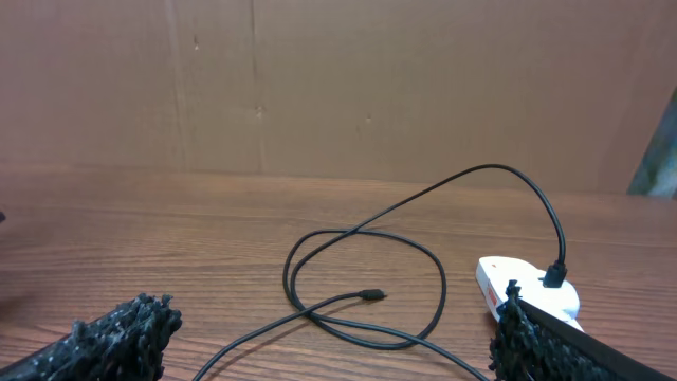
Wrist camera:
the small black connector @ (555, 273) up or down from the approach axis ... down
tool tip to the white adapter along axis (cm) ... 21.8
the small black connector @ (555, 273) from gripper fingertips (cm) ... 27.3
